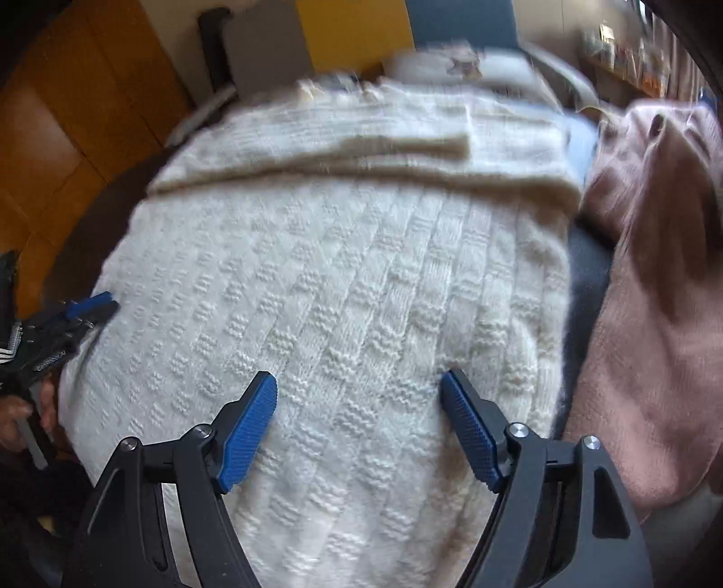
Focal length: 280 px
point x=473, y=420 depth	8.1 centimeters.
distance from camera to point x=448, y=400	10.2 centimeters.
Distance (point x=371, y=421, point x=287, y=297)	8.0 centimeters.
